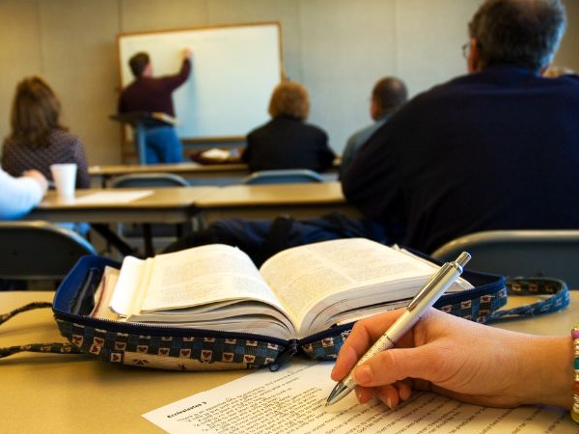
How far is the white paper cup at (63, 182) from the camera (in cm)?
225.2
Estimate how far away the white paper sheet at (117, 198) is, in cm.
223.0
